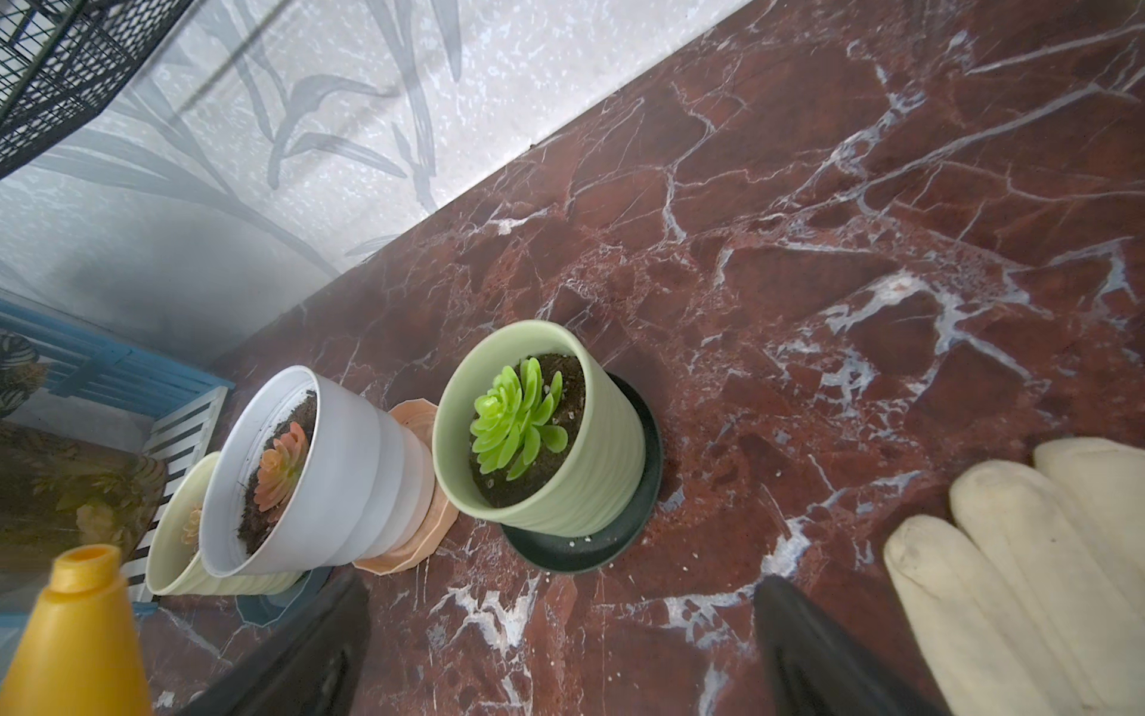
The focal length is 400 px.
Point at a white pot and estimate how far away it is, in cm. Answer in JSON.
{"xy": [359, 503], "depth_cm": 26.3}
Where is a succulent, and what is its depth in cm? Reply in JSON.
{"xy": [510, 428], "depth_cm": 21.7}
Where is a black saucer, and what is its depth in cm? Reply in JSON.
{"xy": [566, 555], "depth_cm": 25.6}
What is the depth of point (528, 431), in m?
0.215
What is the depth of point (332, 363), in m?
0.514
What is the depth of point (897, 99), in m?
0.278
